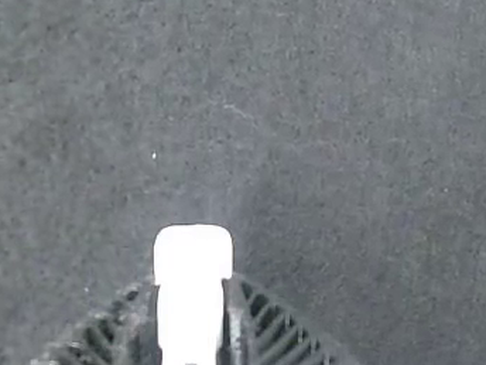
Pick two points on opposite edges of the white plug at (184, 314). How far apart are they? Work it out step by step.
Physical size: about 1.2 cm
Edges: (157, 314), (222, 314)
Size in pixels = 222 - 157 = 65 px
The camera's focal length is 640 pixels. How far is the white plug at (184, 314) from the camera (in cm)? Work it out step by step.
Distance = focal length * physical size / size in pixels = 640 * 1.2 / 65 = 11.8 cm
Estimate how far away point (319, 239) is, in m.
0.167
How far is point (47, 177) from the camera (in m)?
0.159
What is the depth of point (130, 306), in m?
0.118
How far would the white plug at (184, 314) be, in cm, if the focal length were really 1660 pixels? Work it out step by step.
Distance = focal length * physical size / size in pixels = 1660 * 1.2 / 65 = 30.6 cm
